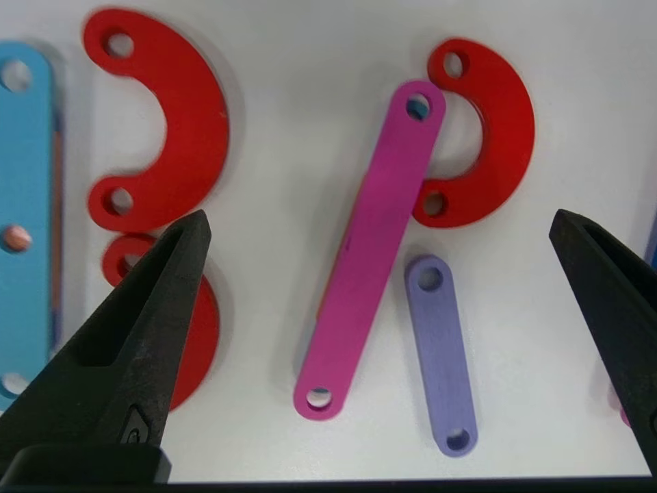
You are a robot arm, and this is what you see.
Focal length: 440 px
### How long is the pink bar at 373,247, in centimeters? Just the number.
13.2

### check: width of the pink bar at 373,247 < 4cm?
Yep

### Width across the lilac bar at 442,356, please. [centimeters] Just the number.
1.9

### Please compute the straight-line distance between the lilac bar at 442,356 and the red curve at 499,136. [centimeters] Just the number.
8.7

